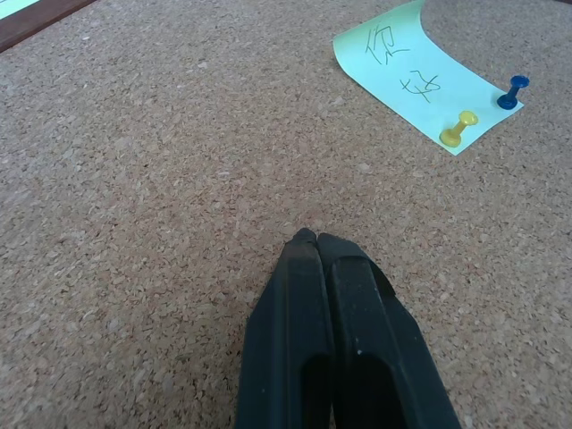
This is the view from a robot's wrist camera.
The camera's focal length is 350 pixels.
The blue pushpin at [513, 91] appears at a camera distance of 141 millimeters.
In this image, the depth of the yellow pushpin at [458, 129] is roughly 130 millimeters.
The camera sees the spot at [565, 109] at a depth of 149 millimeters.
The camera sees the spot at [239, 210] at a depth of 113 millimeters.
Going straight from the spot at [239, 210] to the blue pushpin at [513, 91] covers 121 millimeters.
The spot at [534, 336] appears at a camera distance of 95 millimeters.
